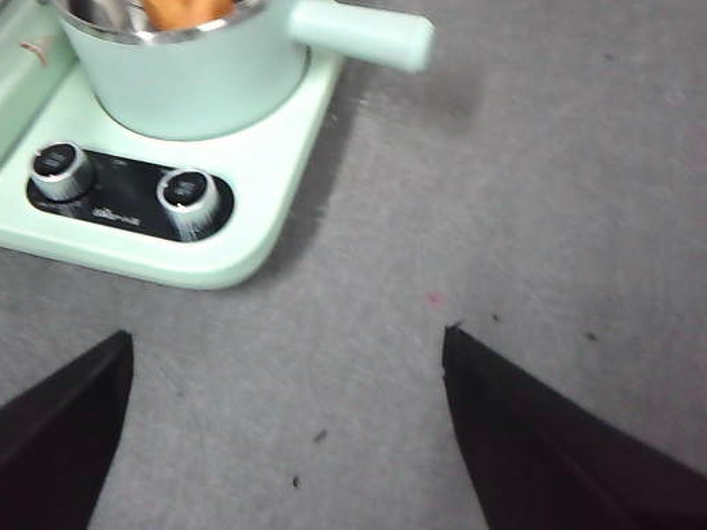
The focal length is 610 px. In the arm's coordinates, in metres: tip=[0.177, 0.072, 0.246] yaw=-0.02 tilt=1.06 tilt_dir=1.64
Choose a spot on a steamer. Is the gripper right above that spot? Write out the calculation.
Steamer: pixel (184, 44)
Spot straight below the gripper: below the image
Error right in the image ≈ -0.069 m
Error up in the image ≈ 0.221 m
Image right, in the arm's axes = (cos(yaw), sin(yaw)) = (cos(-0.02), sin(-0.02)) = (1.000, -0.020)
Image up, in the arm's axes = (-sin(yaw), cos(yaw)) = (0.020, 1.000)
Move = error right × image right + error up × image up = -0.069 × (1.000, -0.020) + 0.221 × (0.020, 1.000) = (-0.065, 0.222) m
New position = tip + move = (0.177, 0.072) + (-0.065, 0.222) = (0.112, 0.294) m
Length of the move = √((-0.065)² + 0.222²) = 0.231 m
Lined up (within 0.02 m)? 0.231 ≥ 0.02, so no
